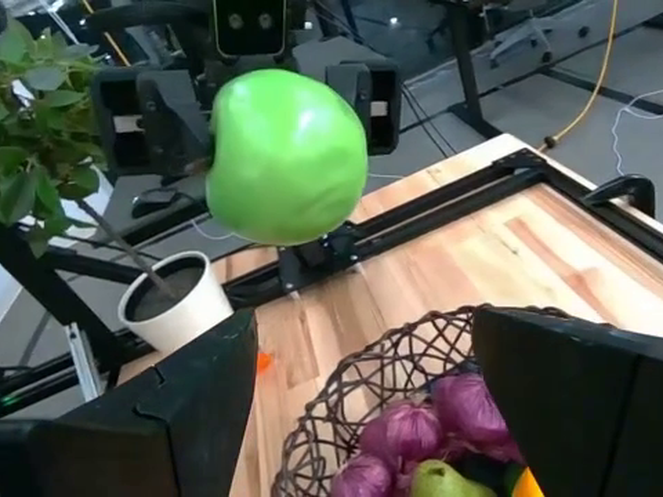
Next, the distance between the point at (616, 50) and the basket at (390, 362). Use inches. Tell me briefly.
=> It comes to 137.8 inches.
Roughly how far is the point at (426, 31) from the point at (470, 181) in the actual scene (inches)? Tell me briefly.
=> Estimated: 124.2 inches.
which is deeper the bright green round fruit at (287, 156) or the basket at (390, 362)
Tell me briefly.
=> The basket is farther.
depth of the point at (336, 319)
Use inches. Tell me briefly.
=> The depth is 24.0 inches.
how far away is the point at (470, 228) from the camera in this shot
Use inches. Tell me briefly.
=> Close to 25.9 inches.
